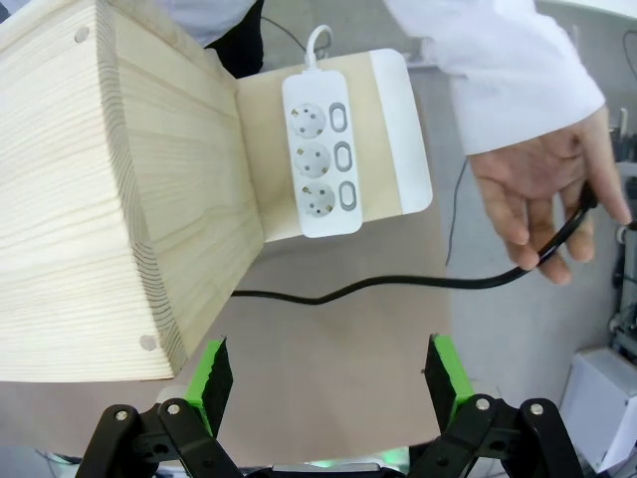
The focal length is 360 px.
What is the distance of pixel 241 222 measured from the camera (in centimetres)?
32.9

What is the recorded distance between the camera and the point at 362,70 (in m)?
0.39

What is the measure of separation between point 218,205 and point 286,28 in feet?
4.24

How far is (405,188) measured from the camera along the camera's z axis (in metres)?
0.42

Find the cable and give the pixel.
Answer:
(399,282)

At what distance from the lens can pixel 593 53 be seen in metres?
1.24

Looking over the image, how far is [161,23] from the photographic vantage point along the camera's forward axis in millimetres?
183

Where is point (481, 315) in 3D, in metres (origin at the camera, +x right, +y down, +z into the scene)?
(0.748, 0.316, 1.530)

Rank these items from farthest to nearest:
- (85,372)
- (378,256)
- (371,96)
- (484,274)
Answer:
(484,274)
(378,256)
(371,96)
(85,372)

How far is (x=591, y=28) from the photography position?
120.5 cm

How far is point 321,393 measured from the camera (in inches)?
21.08

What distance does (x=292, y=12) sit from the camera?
1233 millimetres

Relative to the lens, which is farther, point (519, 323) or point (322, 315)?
point (519, 323)

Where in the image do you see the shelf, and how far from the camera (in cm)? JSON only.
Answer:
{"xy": [189, 139], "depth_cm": 22.3}

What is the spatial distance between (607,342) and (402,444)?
1.87m

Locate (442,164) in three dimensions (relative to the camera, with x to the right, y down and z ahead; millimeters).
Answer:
(506, -336, 1397)

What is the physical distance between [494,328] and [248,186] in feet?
5.05

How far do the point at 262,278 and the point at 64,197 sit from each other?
0.37 metres

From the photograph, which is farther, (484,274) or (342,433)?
(484,274)
